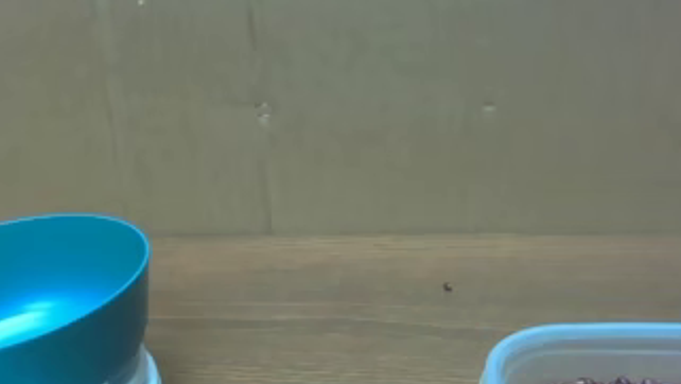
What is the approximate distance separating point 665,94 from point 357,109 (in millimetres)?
237

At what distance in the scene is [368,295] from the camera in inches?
20.79

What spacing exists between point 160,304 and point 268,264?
0.341 feet

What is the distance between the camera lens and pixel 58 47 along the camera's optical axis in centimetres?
62.0

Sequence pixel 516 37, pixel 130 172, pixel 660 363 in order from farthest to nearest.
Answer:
1. pixel 130 172
2. pixel 516 37
3. pixel 660 363

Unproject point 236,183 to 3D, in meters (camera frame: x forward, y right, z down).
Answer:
(0.641, -0.098, -0.007)

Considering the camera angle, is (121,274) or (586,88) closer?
(121,274)

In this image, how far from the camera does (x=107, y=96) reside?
24.78 inches

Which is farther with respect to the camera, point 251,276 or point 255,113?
point 255,113

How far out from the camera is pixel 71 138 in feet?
2.13

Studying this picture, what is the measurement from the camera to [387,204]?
62.7 cm

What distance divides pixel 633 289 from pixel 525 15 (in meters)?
0.22

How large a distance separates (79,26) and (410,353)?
0.41 meters

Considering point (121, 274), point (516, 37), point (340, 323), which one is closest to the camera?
point (121, 274)

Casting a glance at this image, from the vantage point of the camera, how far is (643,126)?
1.893 feet

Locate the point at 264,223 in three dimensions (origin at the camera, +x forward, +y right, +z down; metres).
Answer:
(0.650, -0.074, 0.031)

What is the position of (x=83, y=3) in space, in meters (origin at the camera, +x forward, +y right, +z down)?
(0.605, -0.228, -0.167)

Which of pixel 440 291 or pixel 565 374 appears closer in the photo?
pixel 565 374

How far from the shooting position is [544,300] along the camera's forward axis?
1.665ft

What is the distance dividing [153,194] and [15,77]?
0.555ft

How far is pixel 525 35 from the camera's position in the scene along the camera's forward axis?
567mm

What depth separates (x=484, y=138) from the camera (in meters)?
0.60

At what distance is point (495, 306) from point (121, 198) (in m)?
0.37
